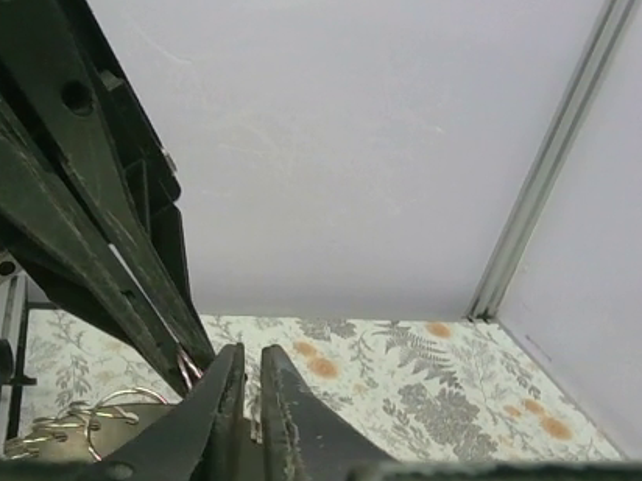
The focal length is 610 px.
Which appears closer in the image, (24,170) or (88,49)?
(24,170)

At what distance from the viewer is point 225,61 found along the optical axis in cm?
73.3

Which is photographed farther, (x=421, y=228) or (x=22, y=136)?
(x=421, y=228)

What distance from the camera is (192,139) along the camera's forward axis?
76.5 centimetres

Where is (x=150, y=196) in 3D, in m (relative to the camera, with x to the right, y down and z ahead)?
(-0.059, -0.015, 0.207)

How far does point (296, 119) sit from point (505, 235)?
1.341 feet

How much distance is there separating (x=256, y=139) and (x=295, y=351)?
0.914ft

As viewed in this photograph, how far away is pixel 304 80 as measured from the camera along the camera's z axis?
0.777m

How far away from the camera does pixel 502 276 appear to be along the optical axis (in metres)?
1.023

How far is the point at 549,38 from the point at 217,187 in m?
0.487

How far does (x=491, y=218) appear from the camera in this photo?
0.982m

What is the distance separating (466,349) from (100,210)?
0.814 m

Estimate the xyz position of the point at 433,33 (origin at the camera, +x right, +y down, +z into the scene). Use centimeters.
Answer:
(14.0, -26.1, 80.6)

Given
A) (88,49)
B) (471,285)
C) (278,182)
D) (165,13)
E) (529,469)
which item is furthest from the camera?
(471,285)

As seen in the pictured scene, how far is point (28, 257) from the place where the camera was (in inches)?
7.19

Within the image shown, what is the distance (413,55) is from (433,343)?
39.7 cm

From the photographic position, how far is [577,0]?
85.2 cm

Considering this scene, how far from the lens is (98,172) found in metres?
0.158

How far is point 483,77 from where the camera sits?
2.820 feet

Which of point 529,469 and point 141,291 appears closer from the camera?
point 529,469

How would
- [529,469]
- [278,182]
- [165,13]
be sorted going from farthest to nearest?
[278,182] → [165,13] → [529,469]

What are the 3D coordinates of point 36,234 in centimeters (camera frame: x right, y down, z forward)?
(-7.4, -0.2, 15.2)

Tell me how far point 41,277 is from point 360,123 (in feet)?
2.217
